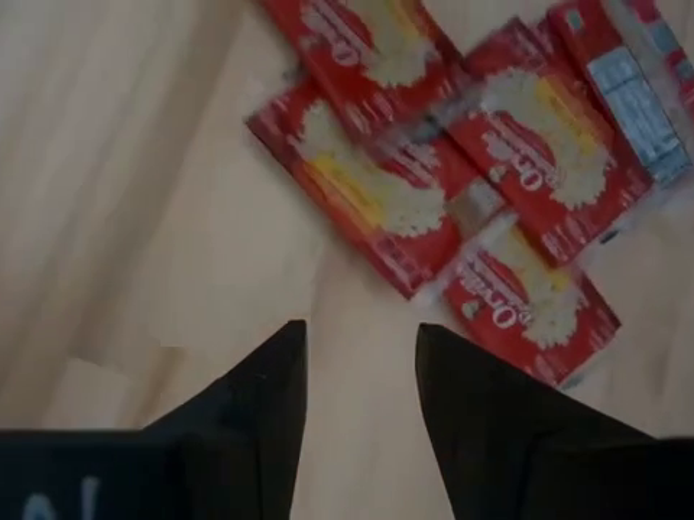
From where this photo was taken, how far away is pixel <51, 276>? [centimetres] Digits only.
=> 28.0
From where this photo was taken, how far away is pixel <16, 114>? [centimetres] Digits only.
=> 28.5
From where this photo was taken, how far away is pixel <113, 80>? [centimetres] Digits only.
=> 30.1
From where this photo was taken, how far away is pixel <486, 74>? [centimetres] Digits only.
=> 33.6
From where this photo was taken, how far away is pixel <219, 269>? [centimetres] Digits only.
=> 30.4
From where this photo was taken, how far away is pixel <62, 87>? [centimetres] Digits only.
=> 29.4
